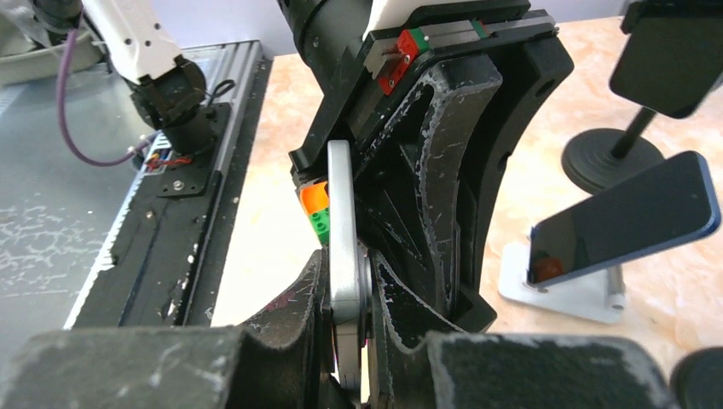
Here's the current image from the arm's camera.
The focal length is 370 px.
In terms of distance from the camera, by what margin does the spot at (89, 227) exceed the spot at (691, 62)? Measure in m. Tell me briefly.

The spot at (89, 227) is 0.206 m farther back.

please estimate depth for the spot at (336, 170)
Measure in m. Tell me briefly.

It's roughly 0.119 m from the lens.

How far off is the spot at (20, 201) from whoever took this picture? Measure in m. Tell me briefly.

It's roughly 0.534 m from the lens.

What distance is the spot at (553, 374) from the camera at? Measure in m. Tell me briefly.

Close to 0.031 m.

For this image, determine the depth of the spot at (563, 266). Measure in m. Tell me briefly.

It's about 0.302 m away.

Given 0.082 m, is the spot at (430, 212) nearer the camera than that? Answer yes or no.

No.

